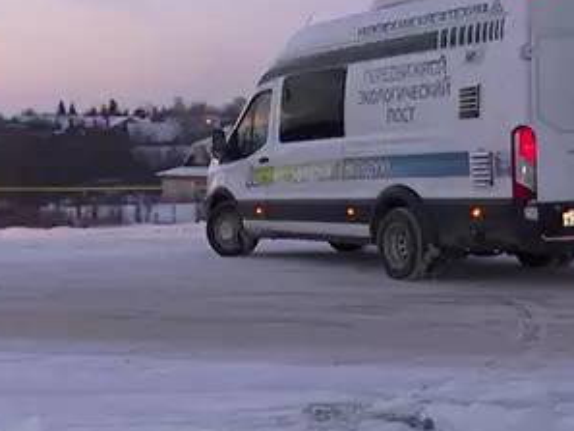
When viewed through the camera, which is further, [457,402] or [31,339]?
[31,339]

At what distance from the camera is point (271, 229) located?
1486 cm

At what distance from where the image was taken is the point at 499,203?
11.3m

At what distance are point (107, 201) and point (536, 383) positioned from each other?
23.7 meters

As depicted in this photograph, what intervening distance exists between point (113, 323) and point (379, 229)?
404 centimetres

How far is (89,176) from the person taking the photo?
117 ft

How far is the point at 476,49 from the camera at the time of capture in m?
11.6

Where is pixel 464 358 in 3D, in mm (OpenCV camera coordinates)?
(1190, 955, 7838)

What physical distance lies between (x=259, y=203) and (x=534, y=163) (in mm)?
4801

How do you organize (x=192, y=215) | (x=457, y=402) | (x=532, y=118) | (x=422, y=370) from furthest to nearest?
(x=192, y=215) > (x=532, y=118) > (x=422, y=370) > (x=457, y=402)

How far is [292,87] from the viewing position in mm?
14460

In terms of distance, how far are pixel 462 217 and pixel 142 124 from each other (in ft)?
160

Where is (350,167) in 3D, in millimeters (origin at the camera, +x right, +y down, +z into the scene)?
(726, -549, 13306)

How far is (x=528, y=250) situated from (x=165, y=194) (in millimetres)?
19226

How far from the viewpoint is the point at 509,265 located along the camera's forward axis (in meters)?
13.8

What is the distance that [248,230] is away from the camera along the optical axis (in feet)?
50.4

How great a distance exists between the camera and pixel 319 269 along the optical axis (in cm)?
1390

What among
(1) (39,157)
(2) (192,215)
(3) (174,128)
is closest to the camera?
(2) (192,215)

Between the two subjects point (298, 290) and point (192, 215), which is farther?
point (192, 215)

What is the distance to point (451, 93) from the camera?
11834 millimetres

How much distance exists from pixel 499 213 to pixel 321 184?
3058 millimetres

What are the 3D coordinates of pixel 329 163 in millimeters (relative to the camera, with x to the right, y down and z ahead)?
(498, -608, 13659)

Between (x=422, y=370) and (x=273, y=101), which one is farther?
(x=273, y=101)
